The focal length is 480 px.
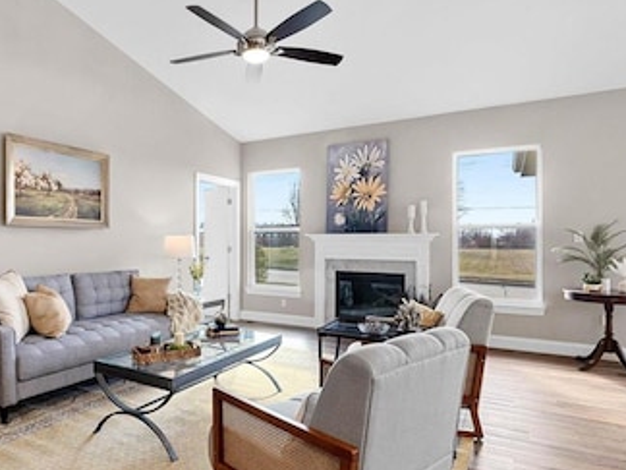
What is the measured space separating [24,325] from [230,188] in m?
4.08

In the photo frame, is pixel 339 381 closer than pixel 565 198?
Yes

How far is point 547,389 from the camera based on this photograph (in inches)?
169

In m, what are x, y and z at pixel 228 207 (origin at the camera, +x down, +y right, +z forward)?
(-0.41, -1.31, 7.08)

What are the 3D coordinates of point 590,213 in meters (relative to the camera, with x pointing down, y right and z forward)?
(-0.23, 2.81, 5.48)

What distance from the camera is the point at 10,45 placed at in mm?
3849

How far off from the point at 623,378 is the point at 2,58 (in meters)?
6.15

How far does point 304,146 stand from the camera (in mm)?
6803

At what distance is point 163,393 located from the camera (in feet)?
12.4

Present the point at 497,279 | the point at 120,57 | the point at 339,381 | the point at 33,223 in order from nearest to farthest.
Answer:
the point at 339,381, the point at 33,223, the point at 120,57, the point at 497,279

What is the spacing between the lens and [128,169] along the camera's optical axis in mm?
5163

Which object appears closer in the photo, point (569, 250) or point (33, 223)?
point (33, 223)

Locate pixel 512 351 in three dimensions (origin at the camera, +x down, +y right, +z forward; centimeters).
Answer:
(128, 215, 572)

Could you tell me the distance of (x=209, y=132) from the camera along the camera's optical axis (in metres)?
6.49

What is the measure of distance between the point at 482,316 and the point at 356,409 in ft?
5.68

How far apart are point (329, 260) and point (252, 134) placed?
84.3 inches

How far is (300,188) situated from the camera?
22.5ft

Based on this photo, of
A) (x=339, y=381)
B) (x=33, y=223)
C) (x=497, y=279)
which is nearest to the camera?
(x=339, y=381)

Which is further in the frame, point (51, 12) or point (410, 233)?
point (410, 233)

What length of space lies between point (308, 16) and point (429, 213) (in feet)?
12.1

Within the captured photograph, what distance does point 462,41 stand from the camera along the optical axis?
4667 mm

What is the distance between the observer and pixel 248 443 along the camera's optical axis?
76.4 inches

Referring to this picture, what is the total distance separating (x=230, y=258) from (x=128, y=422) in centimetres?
408
